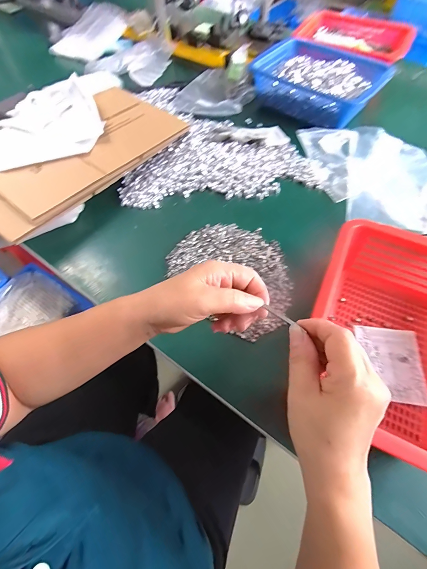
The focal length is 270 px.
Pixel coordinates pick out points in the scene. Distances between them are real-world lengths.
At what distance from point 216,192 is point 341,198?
0.868ft

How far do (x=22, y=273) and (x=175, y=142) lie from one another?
65.6 centimetres

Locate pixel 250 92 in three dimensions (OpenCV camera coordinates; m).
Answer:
(0.107, -0.560, 0.800)

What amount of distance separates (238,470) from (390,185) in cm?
65.7

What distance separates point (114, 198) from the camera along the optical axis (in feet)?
1.954

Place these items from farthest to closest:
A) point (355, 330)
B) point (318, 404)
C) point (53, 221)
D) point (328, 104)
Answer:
point (328, 104)
point (53, 221)
point (355, 330)
point (318, 404)

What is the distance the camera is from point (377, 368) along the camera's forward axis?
406mm

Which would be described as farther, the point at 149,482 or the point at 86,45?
the point at 86,45

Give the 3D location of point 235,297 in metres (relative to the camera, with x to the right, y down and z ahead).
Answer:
(0.020, 0.012, 0.254)

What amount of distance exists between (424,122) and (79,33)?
1158 mm

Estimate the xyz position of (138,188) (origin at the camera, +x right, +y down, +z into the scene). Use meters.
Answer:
(-0.165, -0.210, 0.601)

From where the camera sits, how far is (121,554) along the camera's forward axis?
20.1cm

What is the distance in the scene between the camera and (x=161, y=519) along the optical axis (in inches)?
12.18

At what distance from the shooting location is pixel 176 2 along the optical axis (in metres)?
0.889

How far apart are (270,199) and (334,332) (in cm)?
44.3

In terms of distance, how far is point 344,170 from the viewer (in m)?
0.606

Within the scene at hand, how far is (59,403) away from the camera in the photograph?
688 mm

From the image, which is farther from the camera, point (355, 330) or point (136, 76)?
point (136, 76)

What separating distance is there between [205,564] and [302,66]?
1.053 metres

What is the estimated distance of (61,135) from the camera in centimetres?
60.2

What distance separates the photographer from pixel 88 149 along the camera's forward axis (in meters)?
0.601

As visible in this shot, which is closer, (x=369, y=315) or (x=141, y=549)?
(x=141, y=549)

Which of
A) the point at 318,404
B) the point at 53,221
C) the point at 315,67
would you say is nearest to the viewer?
the point at 318,404
